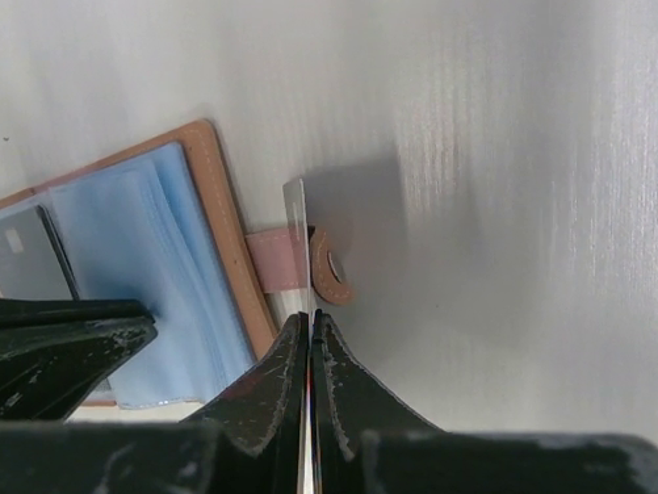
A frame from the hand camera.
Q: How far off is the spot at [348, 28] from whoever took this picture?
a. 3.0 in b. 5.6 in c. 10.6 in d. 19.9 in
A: b
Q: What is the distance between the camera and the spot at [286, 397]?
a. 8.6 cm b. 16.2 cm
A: a
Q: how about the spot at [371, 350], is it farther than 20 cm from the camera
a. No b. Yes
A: a
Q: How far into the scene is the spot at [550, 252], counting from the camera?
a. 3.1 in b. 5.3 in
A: b
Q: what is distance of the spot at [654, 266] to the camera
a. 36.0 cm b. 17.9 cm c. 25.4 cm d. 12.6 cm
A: d
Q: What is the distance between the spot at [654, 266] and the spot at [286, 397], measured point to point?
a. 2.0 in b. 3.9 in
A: b
